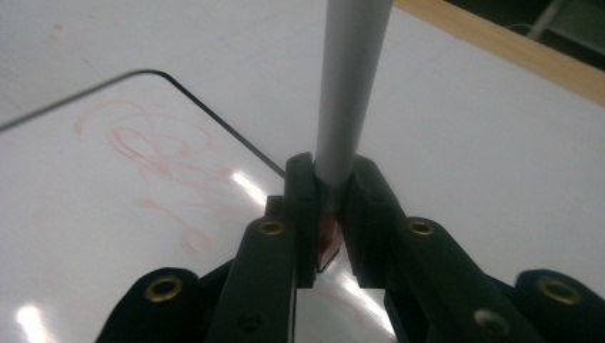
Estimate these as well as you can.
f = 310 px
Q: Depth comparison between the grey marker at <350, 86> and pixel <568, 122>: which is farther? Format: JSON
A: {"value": "pixel <568, 122>"}
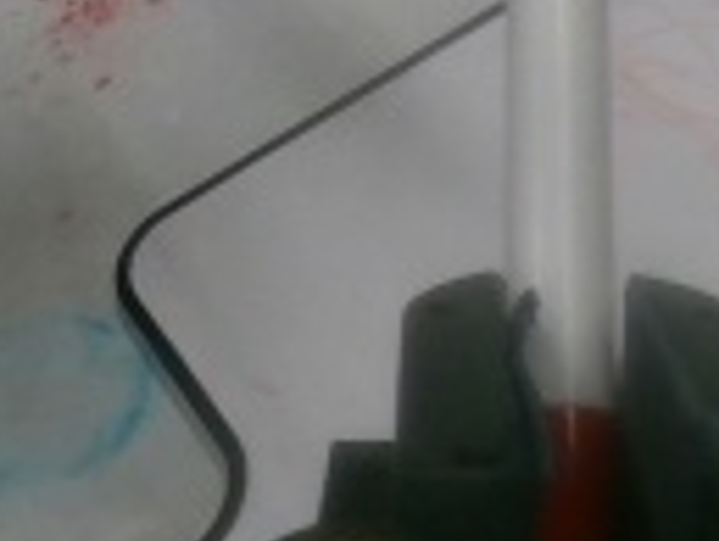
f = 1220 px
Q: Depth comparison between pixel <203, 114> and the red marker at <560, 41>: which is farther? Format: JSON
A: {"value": "pixel <203, 114>"}
